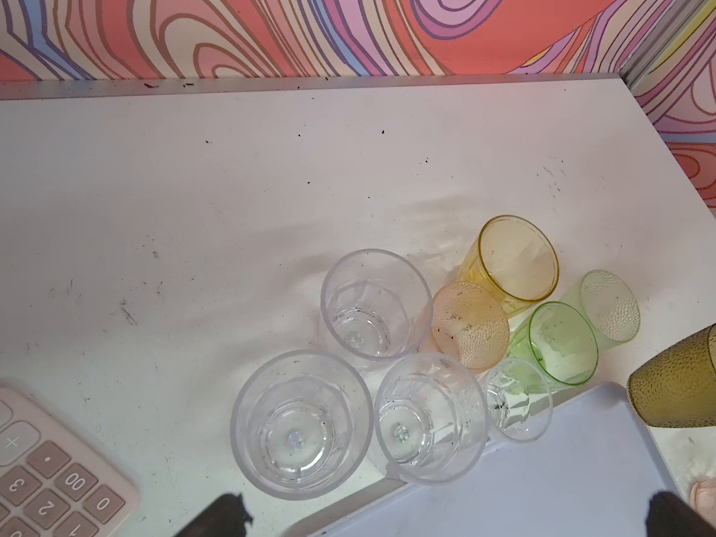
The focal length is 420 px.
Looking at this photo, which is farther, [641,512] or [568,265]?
[568,265]

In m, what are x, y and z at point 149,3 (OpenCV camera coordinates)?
(-0.181, -0.224, 0.433)

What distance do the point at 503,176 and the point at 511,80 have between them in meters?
0.206

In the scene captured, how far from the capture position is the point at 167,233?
0.399 m

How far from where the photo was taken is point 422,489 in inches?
13.24

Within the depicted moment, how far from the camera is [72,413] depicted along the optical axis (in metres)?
0.329

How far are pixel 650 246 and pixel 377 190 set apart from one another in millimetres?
398

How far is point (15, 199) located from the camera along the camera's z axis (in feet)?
1.281

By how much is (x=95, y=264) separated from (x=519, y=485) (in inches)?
15.53

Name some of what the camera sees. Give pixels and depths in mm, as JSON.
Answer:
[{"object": "table", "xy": [106, 209], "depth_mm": 399}]

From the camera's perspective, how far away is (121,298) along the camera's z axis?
0.369 m

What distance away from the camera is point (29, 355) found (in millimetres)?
342

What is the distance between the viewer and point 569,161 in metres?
0.561

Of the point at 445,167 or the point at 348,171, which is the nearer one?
the point at 348,171

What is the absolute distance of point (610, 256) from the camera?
0.496 metres

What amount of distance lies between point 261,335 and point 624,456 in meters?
0.375

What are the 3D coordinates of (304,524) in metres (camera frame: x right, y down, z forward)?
(-0.037, 0.179, 0.317)

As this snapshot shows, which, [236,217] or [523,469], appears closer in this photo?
[523,469]
